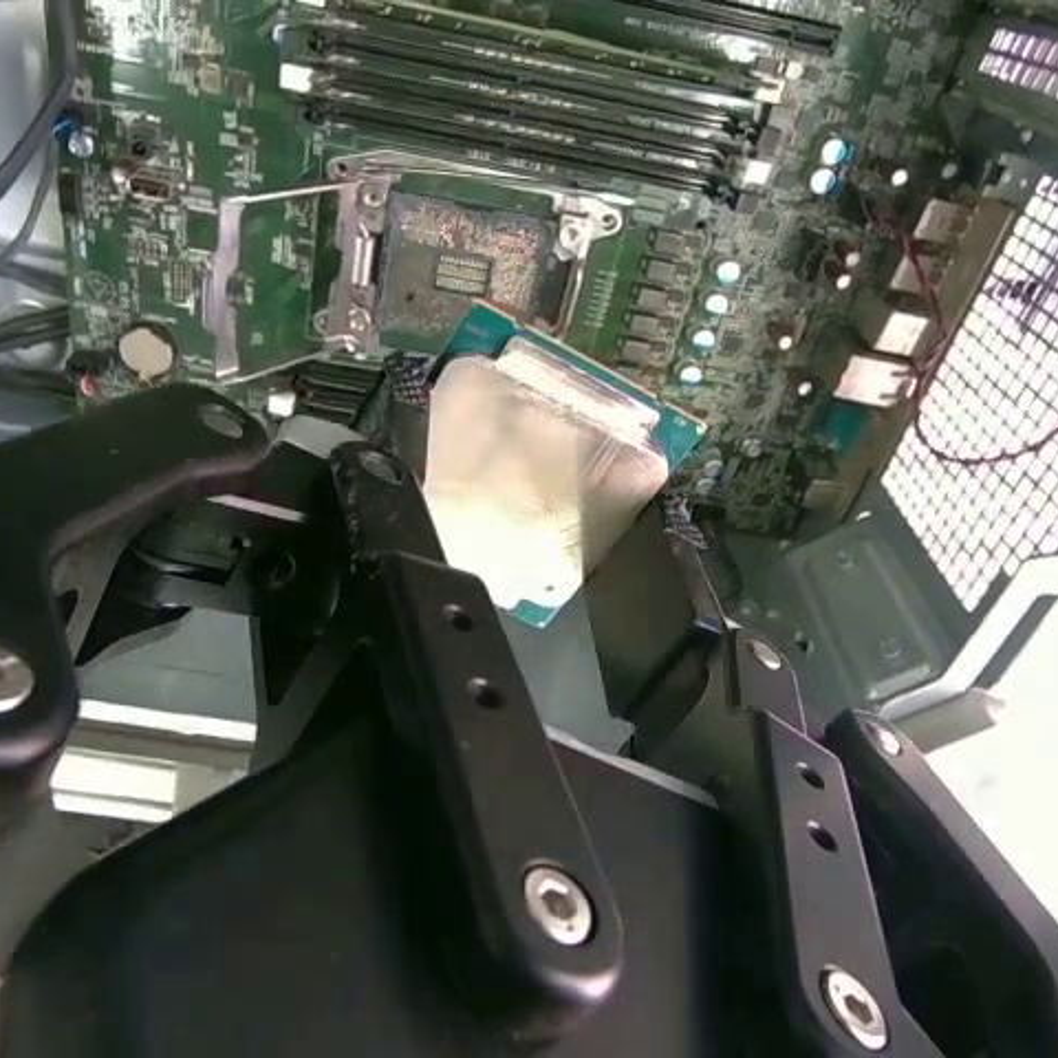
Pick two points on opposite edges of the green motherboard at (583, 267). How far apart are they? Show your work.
Real size ≈ 29.3 cm
Opposite edges: (71, 267), (891, 267)
Size in pixels = 891 - 71 = 820 px
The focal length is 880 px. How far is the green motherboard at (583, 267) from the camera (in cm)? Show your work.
Depth = focal length × real size / size in pixels = 880 × 29.3 / 820 = 31.4 cm
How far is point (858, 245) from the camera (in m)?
0.30
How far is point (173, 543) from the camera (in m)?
0.10
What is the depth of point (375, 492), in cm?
10.7
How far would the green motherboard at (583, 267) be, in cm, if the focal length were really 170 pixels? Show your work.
Depth = focal length × real size / size in pixels = 170 × 29.3 / 820 = 6.1 cm
